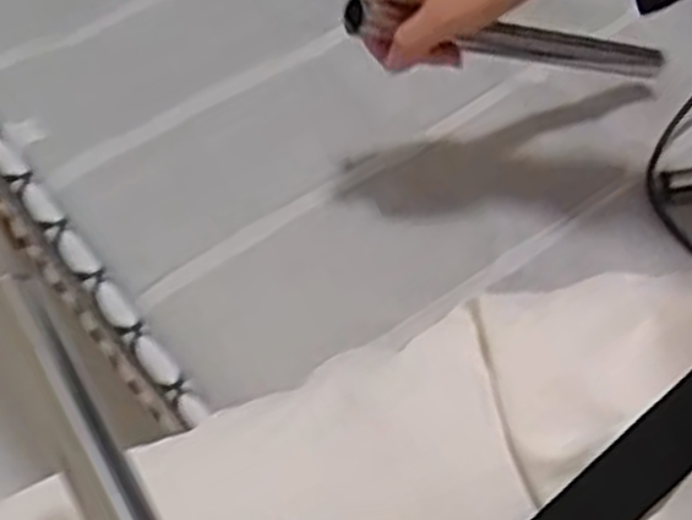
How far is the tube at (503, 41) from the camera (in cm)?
61.5
